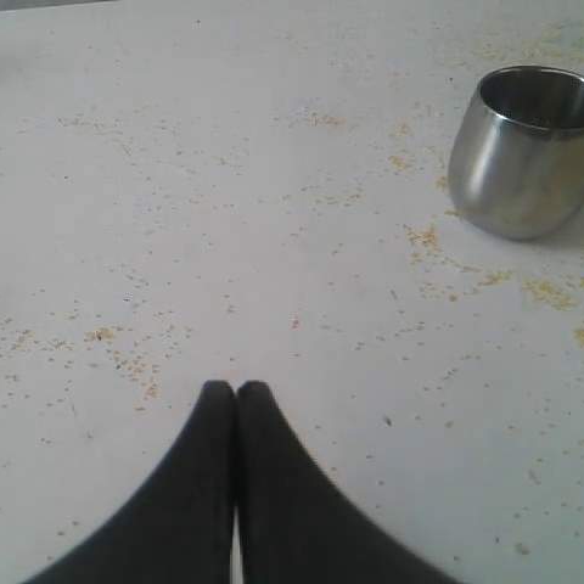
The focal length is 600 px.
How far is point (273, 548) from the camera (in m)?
0.065
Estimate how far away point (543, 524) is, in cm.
22.5
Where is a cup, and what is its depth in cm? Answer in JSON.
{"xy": [534, 136], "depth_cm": 29.1}
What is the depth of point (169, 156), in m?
0.427
